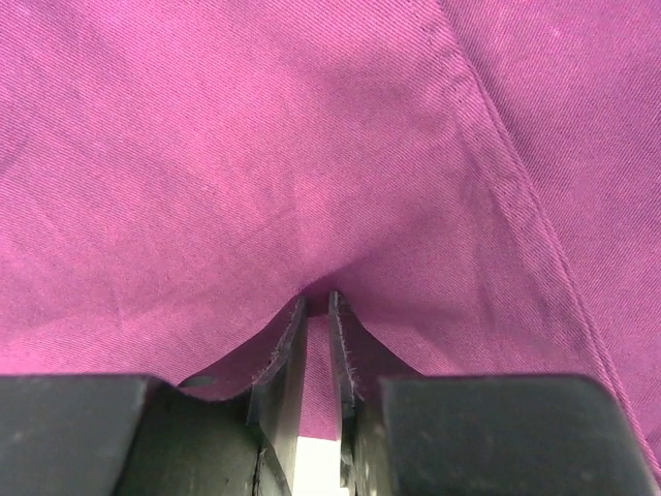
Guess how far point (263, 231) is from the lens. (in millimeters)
141 millimeters
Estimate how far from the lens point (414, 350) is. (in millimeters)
155 millimeters
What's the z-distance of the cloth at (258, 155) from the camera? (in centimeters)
13 centimeters
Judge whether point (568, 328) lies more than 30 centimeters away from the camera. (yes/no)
No
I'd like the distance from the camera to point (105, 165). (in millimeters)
138 millimeters
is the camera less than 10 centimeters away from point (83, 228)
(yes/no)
No
